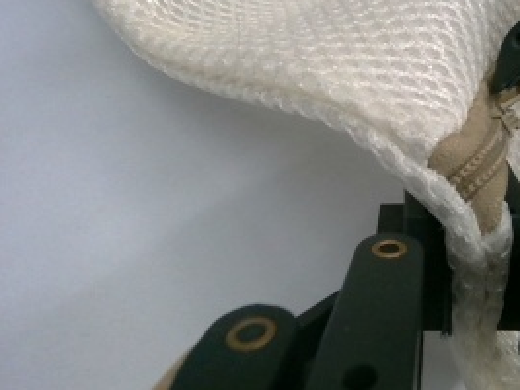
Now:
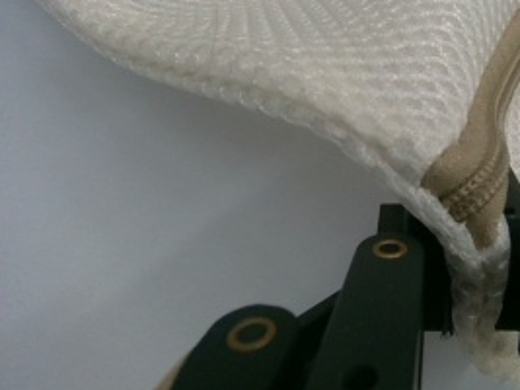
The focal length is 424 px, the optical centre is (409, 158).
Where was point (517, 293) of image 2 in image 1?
on the gripper
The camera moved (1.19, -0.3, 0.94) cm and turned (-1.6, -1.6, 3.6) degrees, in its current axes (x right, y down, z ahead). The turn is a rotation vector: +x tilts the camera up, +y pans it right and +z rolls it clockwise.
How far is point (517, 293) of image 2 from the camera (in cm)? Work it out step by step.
Same point in image 1: it moves with the camera, so can't triangulate
Depth: about 7.9 cm
